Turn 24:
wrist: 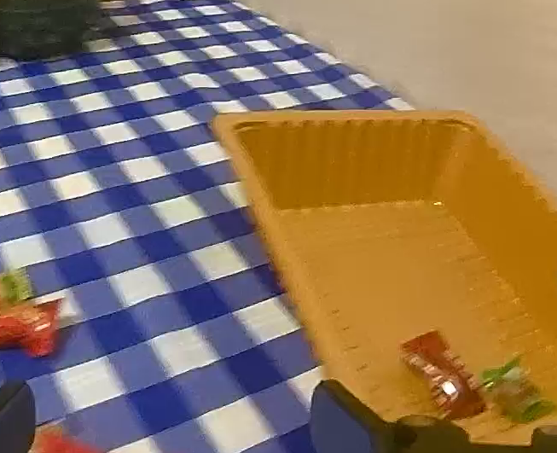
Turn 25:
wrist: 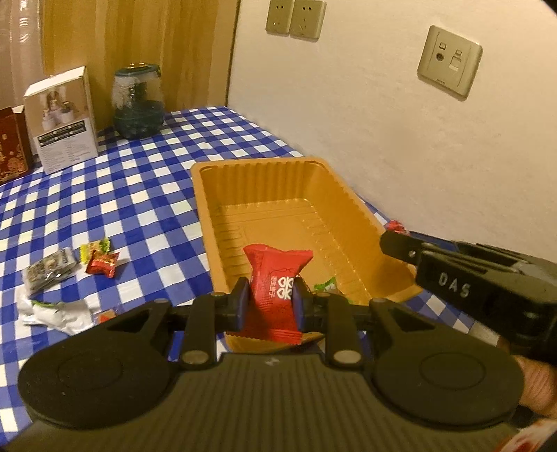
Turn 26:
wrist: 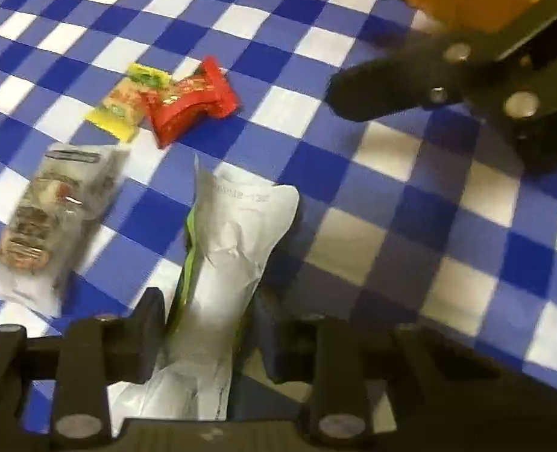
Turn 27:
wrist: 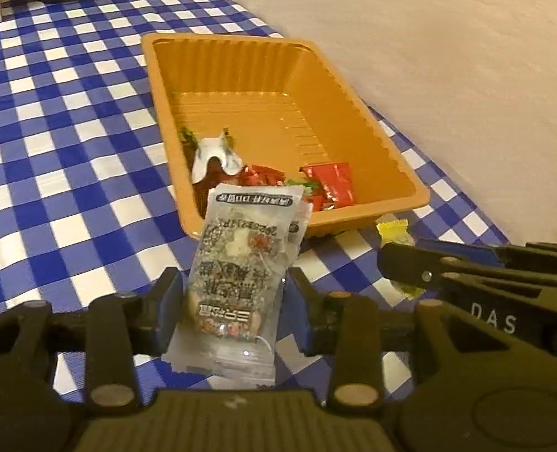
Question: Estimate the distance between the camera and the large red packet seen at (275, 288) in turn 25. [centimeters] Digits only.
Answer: 14.4

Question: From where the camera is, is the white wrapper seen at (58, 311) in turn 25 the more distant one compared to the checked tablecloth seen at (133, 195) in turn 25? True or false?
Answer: False.

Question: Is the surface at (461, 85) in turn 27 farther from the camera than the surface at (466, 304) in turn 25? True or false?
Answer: True.

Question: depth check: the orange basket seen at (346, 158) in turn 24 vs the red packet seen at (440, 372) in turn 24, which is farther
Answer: orange basket

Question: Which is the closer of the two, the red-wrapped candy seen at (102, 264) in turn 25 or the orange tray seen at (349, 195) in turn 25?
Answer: red-wrapped candy

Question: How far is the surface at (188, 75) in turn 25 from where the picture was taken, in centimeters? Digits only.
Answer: 59.4

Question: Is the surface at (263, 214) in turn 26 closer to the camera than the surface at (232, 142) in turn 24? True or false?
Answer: True.

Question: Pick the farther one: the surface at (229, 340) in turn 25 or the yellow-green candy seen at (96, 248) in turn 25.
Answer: yellow-green candy seen at (96, 248) in turn 25

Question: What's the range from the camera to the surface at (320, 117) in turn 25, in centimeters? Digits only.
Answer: 48.2

